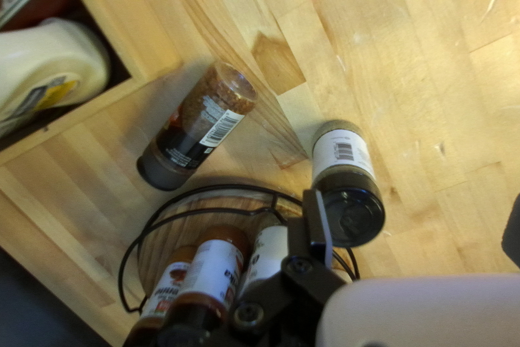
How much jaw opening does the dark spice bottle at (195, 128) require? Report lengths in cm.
4.0 cm.
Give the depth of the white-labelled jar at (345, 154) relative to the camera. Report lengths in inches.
8.7 in.
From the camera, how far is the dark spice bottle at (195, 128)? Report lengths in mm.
249 mm.
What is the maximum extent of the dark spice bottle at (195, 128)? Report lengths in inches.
4.6 in.
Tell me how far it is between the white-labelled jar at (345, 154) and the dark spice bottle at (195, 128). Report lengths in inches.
4.4 in.
